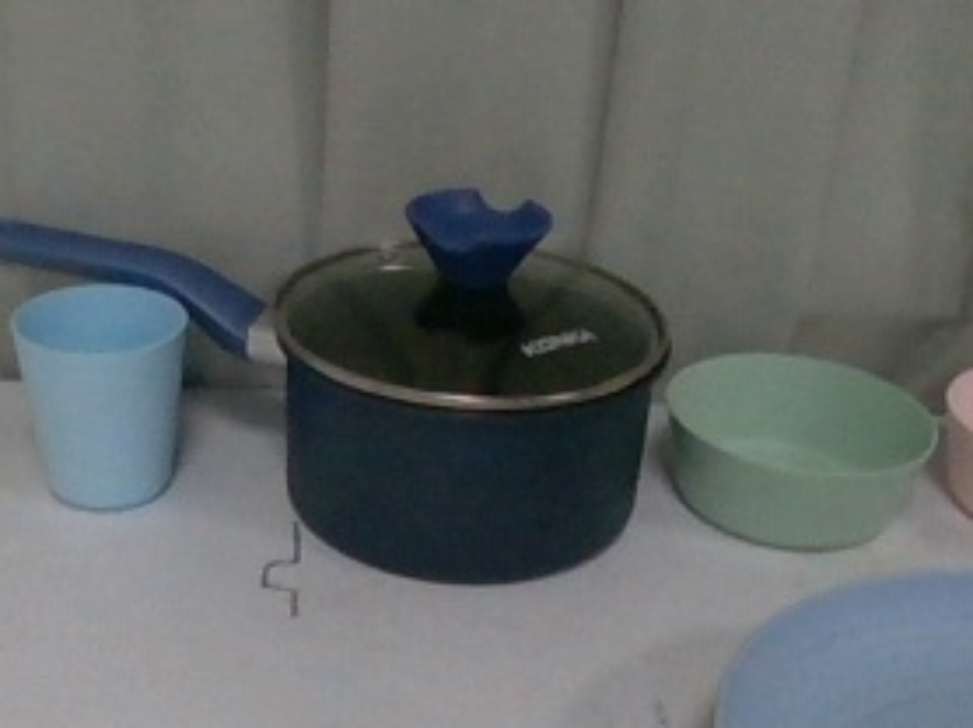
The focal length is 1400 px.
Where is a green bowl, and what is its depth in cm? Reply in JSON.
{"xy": [810, 432], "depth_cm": 67.8}
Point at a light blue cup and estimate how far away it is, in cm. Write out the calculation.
Location: (96, 344)
Opposite edges: (99, 285), (99, 509)
Size in the image = 509 - 285 = 224 px
Physical size ~ 10.3 cm
Distance = focal length * physical size / size in the image = 1400 * 10.3 / 224 = 64.4 cm
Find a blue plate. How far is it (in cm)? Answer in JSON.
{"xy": [897, 719], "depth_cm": 50.0}
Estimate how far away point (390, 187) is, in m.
0.652
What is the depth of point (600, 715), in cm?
51.2
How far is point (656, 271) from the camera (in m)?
0.676
